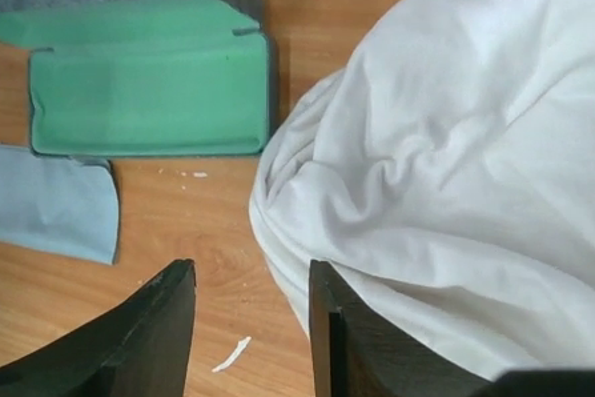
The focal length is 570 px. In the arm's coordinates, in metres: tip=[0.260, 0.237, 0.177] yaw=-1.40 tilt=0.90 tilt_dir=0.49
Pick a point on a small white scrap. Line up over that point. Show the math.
Small white scrap: pixel (241, 347)
Spot straight below the gripper: (350, 239)
Offset right in the image ≈ -0.078 m
Offset up in the image ≈ -0.070 m
Image right, in the arm's axes = (cos(yaw), sin(yaw)) = (cos(-1.40), sin(-1.40)) = (0.170, -0.985)
Image up, in the arm's axes = (-sin(yaw), cos(yaw)) = (0.985, 0.170)
Move = offset right · image right + offset up · image up = -0.078 · (0.170, -0.985) + (-0.070) · (0.985, 0.170) = (-0.082, 0.065) m
Goal = tip + move = (0.260, 0.237) + (-0.082, 0.065) = (0.178, 0.302) m
Length of the move = √((-0.082)² + 0.065²) = 0.105 m
Lined up before the move (within 0.02 m)? 0.105 ≥ 0.02, so no
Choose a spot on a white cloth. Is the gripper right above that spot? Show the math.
White cloth: pixel (538, 171)
Spot straight below the gripper: (350, 239)
Offset right in the image ≈ 0.076 m
Offset up in the image ≈ 0.030 m
Image right, in the arm's axes = (cos(yaw), sin(yaw)) = (cos(-1.40), sin(-1.40)) = (0.170, -0.985)
Image up, in the arm's axes = (-sin(yaw), cos(yaw)) = (0.985, 0.170)
Move = offset right · image right + offset up · image up = 0.076 · (0.170, -0.985) + 0.030 · (0.985, 0.170) = (0.042, -0.070) m
Goal = tip + move = (0.260, 0.237) + (0.042, -0.070) = (0.302, 0.167) m
Length of the move = √(0.042² + (-0.070)²) = 0.082 m
Lined up (within 0.02 m)? 0.082 ≥ 0.02, so no
